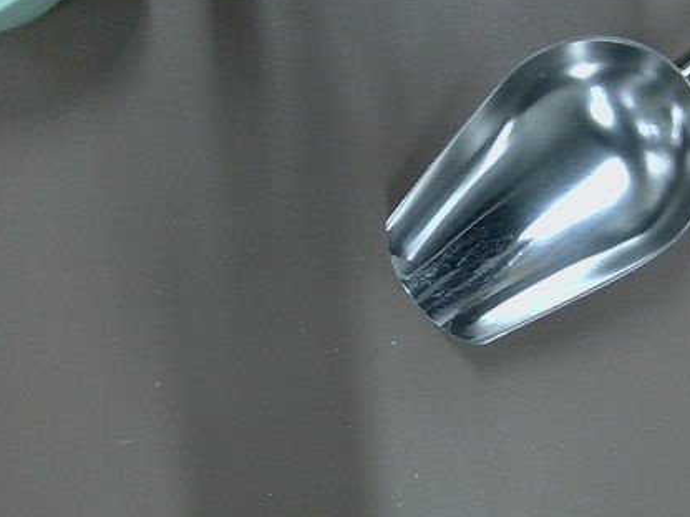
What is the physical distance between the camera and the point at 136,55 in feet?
1.243

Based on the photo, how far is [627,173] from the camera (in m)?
0.316

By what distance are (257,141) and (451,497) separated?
7.49 inches

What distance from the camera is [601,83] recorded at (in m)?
0.315

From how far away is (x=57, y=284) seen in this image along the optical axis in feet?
1.251

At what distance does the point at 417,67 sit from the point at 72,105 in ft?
0.544

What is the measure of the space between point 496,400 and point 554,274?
0.068 metres

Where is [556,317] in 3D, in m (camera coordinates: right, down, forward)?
(0.097, 0.027, 0.345)

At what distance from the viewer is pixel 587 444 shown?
34.0 cm

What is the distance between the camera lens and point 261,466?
36.3 cm

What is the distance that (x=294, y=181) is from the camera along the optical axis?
36.5cm

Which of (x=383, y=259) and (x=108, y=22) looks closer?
(x=383, y=259)

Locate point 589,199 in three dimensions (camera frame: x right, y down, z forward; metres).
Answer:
(0.103, -0.025, 0.317)

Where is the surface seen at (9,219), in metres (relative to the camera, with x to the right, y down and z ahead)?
(-0.160, -0.018, 0.386)

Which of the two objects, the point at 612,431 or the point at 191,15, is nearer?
the point at 612,431

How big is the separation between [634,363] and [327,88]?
191 mm

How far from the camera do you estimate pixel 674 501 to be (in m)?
0.334

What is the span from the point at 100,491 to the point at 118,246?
0.118 metres

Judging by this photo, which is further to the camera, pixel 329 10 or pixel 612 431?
pixel 329 10

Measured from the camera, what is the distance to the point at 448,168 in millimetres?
329

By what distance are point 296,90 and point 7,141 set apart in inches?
5.59
